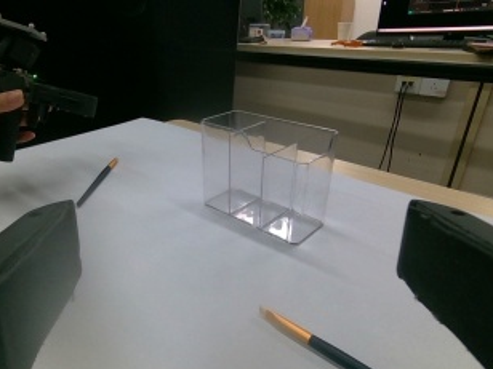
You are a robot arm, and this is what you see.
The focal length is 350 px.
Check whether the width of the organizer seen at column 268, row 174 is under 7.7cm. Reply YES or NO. NO.
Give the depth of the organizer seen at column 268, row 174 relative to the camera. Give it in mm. Looks like 324mm.
